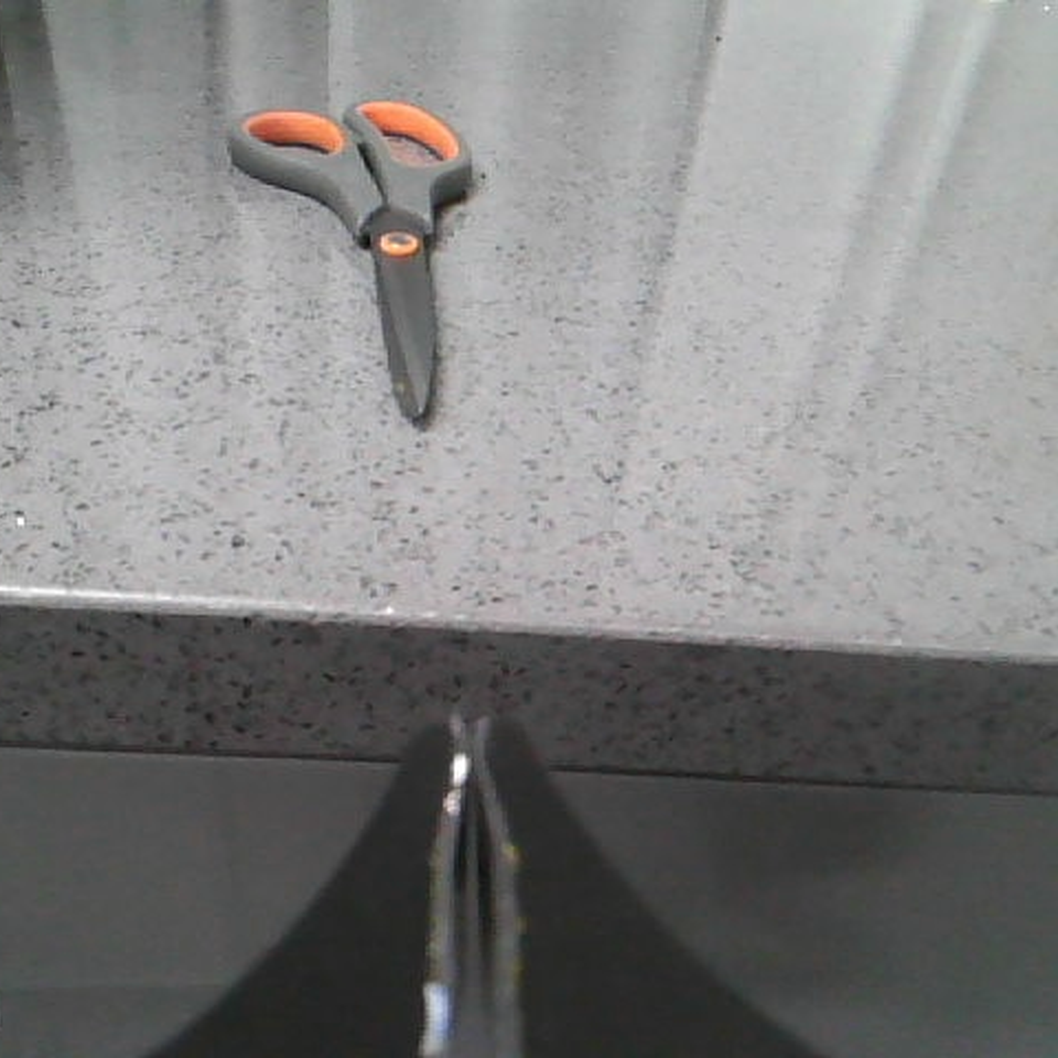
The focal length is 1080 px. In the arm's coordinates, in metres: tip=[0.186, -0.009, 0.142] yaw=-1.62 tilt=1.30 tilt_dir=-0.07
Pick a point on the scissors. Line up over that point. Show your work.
Scissors: at (384, 186)
Going straight down, the gripper lands at: (459, 1000)
Offset right in the image ≈ -0.020 m
Offset up in the image ≈ 0.258 m
Image right, in the arm's axes = (cos(yaw), sin(yaw)) = (cos(-1.62), sin(-1.62)) = (-0.049, -0.999)
Image up, in the arm's axes = (-sin(yaw), cos(yaw)) = (0.999, -0.049)
Move = offset right * image right + offset up * image up = -0.020 * (-0.049, -0.999) + 0.258 * (0.999, -0.049) = (0.259, 0.007) m
Target = tip + move = (0.186, -0.009) + (0.259, 0.007) = (0.445, -0.002) m
Length of the move = sqrt(0.259^2 + 0.007^2) = 0.259 m
Lined up already (within 0.02 m)? 0.259 >= 0.02, so no
